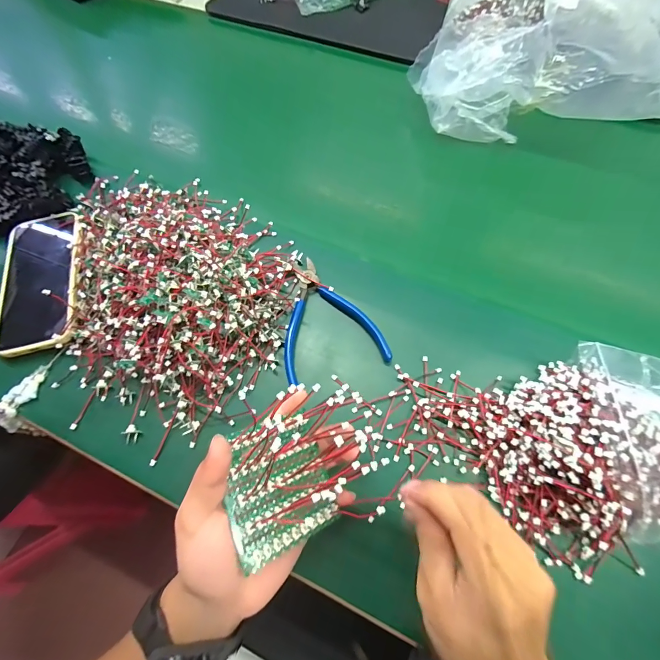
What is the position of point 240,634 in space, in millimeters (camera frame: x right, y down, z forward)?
(-63, 214, 247)

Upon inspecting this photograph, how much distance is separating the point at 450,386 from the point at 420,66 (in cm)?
45.3

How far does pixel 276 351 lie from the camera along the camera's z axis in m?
0.35

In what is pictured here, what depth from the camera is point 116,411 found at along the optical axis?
331 millimetres

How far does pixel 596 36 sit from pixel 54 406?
0.83 meters

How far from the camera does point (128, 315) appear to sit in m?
0.33

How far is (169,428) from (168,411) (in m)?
0.02

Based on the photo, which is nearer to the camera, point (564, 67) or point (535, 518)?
point (535, 518)

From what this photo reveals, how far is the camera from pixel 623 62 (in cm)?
40.4

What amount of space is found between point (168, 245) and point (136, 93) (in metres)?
0.83

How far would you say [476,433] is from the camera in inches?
12.00

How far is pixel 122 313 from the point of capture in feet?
1.11

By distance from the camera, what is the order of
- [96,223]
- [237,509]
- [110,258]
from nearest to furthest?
[237,509]
[110,258]
[96,223]

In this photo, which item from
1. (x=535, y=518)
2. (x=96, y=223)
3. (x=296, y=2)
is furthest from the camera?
(x=296, y=2)

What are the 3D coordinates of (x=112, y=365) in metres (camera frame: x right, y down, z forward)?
(-0.216, 0.035, 0.350)

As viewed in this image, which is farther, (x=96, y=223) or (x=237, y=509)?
(x=96, y=223)

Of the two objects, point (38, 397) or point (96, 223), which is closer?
point (38, 397)

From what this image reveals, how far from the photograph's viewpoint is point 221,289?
0.33 metres

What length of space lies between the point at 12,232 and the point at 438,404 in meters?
0.52

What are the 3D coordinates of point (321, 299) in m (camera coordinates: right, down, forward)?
(-0.009, -0.033, 0.383)

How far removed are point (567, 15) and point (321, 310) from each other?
0.58m

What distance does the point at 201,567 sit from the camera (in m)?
0.22

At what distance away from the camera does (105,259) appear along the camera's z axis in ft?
1.19
